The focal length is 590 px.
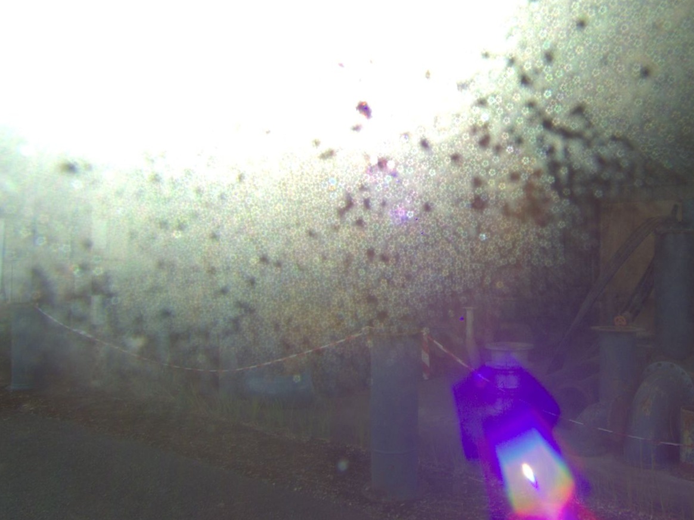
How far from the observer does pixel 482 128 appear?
13.7 metres

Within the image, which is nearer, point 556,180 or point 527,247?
point 556,180

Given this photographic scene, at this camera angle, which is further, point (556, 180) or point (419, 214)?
point (419, 214)

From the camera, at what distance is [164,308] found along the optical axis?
8656 millimetres

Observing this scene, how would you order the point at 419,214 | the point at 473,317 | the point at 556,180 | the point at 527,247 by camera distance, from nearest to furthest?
1. the point at 473,317
2. the point at 556,180
3. the point at 527,247
4. the point at 419,214

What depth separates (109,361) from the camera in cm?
776

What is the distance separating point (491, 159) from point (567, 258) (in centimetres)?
443

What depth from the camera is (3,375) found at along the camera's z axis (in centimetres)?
824

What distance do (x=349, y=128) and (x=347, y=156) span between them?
2.72 m

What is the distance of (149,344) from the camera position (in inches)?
355

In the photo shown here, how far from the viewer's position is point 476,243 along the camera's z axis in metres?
20.4

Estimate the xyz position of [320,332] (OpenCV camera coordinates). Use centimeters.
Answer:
(-30, 86, 729)

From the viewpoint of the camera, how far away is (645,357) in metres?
5.04

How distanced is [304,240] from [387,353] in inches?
287

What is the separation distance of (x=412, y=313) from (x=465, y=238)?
1256cm

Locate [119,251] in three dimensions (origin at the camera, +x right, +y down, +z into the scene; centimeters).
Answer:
(-419, -16, 1169)

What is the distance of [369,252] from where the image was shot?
16.3 meters

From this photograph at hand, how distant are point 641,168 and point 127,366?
13769mm

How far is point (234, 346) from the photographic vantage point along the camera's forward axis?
6620 millimetres

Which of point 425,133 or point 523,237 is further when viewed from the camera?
point 523,237

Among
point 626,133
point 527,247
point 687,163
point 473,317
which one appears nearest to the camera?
point 473,317

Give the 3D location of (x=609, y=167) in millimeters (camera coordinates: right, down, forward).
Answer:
(7412, -2514, 15689)

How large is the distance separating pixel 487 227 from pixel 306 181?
21.9ft
